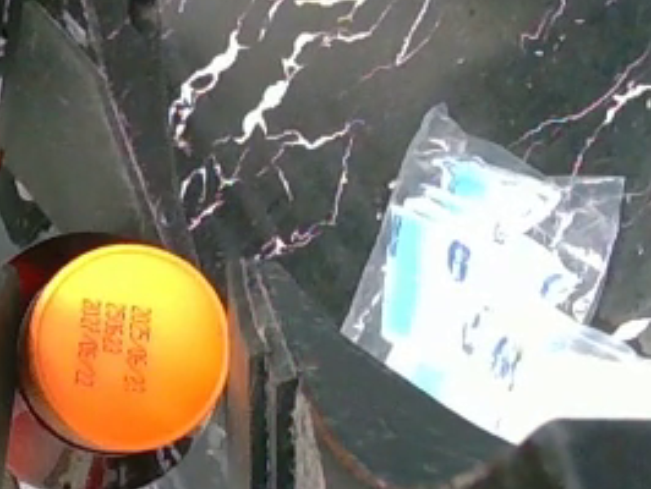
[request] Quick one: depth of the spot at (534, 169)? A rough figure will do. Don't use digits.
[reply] Thirteen inches.
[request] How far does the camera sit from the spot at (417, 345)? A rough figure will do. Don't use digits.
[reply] Fourteen inches.
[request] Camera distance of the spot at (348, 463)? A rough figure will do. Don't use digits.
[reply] Three inches.
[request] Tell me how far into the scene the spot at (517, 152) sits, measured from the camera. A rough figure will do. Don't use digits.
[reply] Fourteen inches.
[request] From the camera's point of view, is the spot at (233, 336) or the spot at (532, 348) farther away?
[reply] The spot at (532, 348).
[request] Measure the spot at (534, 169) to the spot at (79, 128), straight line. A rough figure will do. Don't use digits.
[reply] Seven inches.
